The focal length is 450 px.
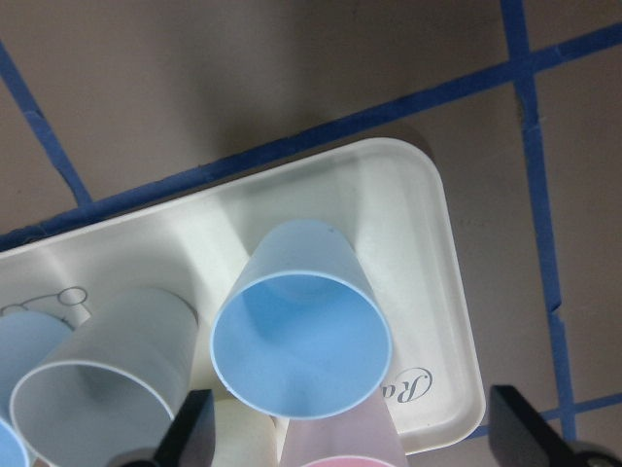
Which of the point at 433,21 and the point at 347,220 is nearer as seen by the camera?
the point at 433,21

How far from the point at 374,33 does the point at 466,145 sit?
0.07 metres

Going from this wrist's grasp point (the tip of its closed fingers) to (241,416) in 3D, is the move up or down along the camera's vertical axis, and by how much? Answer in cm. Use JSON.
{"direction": "down", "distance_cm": 5.8}

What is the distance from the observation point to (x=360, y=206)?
25.1 cm

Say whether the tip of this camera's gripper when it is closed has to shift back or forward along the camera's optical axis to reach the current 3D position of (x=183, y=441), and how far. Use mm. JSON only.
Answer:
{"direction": "back", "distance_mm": 45}

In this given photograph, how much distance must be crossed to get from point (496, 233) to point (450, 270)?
0.03 meters

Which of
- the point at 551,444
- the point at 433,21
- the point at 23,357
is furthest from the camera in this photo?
the point at 23,357

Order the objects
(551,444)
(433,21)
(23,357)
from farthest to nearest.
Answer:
(23,357) > (433,21) > (551,444)

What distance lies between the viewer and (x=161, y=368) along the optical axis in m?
0.22

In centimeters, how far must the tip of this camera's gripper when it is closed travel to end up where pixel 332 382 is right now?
5.3

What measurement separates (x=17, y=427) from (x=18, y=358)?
0.04 metres

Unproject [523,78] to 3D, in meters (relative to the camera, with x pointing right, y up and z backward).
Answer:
(0.105, 0.079, -0.226)

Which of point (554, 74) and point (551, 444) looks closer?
point (551, 444)

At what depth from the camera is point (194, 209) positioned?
0.25 metres

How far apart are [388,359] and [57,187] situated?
7.79 inches

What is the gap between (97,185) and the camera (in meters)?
0.25

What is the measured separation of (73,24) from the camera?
0.21 metres

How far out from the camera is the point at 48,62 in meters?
0.22

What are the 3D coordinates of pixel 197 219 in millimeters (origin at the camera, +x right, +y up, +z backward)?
(-65, 9, -253)

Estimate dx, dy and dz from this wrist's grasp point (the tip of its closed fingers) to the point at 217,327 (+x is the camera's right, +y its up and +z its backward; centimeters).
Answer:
(-5.2, 2.0, -2.5)

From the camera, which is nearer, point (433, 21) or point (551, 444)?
point (551, 444)

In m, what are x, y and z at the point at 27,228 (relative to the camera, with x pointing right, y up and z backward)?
(-0.164, 0.004, -0.258)

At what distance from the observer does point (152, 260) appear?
0.863 feet

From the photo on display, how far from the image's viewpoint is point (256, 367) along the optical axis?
8.39 inches

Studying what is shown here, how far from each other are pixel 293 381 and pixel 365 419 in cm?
6.0

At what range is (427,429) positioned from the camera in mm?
321

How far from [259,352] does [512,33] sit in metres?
0.20
